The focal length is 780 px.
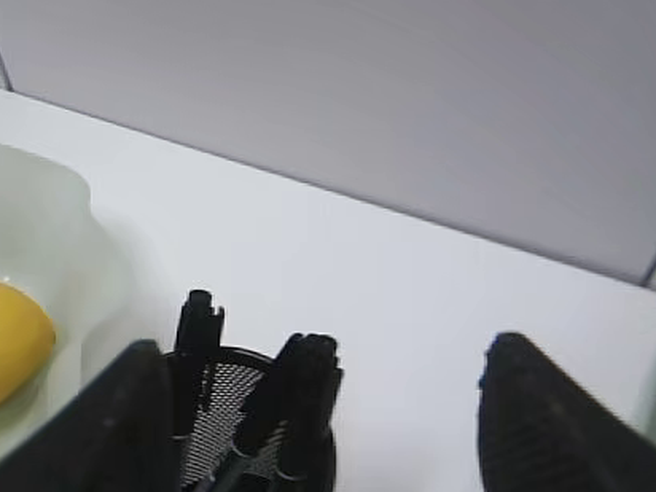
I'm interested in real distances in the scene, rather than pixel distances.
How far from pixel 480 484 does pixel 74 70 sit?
314 mm

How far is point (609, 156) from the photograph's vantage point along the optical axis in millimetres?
349

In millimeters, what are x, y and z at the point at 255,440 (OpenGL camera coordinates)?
(-21, -57, -230)

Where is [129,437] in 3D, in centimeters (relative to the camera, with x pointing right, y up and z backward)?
(-2.5, -2.4, -9.9)

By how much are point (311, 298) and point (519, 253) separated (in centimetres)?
10.4

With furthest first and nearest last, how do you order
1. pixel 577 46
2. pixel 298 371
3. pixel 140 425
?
pixel 577 46
pixel 298 371
pixel 140 425

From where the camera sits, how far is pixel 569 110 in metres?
0.339

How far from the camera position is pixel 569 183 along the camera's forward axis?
0.368 metres

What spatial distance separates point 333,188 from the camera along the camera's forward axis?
1.393ft

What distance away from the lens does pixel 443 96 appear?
14.17 inches

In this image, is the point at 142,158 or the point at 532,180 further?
the point at 142,158

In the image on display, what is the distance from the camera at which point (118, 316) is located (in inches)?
14.38

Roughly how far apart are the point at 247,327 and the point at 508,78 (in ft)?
0.529

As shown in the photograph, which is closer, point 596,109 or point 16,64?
point 596,109

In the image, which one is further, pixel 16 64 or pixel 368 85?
pixel 16 64

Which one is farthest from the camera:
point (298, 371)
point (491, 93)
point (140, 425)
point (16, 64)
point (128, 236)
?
point (16, 64)

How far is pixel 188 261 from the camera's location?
38.7 centimetres

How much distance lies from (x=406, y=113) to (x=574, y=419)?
0.296 meters

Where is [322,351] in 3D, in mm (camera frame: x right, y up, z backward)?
(-2, -30, -224)

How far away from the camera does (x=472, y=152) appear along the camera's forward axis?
0.377 meters

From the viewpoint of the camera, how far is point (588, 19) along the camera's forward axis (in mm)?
306

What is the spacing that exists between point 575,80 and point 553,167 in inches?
1.96

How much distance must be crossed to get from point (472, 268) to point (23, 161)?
217 millimetres
